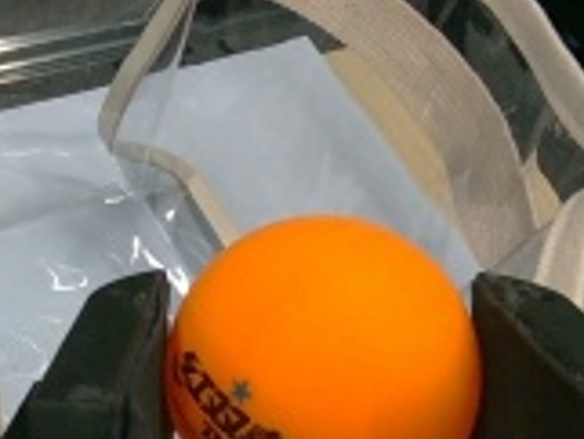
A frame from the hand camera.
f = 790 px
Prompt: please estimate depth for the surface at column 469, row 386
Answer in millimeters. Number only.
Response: 82

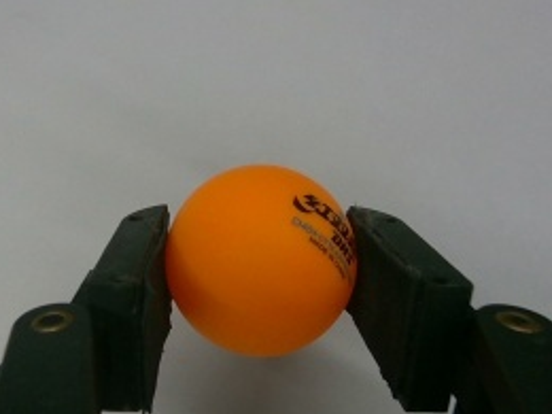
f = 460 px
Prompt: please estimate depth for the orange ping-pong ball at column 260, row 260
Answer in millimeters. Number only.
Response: 78

